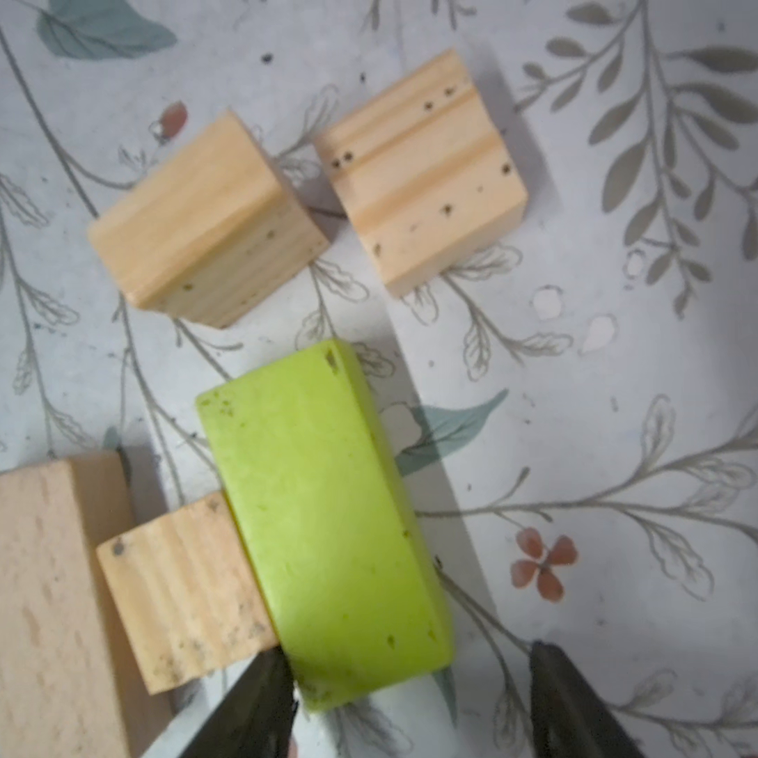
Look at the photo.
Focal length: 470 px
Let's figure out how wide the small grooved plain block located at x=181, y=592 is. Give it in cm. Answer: The estimated width of the small grooved plain block located at x=181, y=592 is 2.8 centimetres.
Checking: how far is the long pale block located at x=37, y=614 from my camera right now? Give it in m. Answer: Along the camera's viewing axis, the long pale block located at x=37, y=614 is 0.094 metres out.
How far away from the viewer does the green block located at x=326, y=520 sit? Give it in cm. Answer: From the viewpoint of this photo, the green block located at x=326, y=520 is 8.6 centimetres away.
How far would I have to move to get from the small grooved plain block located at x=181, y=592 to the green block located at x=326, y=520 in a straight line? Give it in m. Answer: The vector from the small grooved plain block located at x=181, y=592 to the green block located at x=326, y=520 has a length of 0.032 metres.
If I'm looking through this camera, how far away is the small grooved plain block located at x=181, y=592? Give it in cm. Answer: The small grooved plain block located at x=181, y=592 appears at a camera distance of 9.0 centimetres.
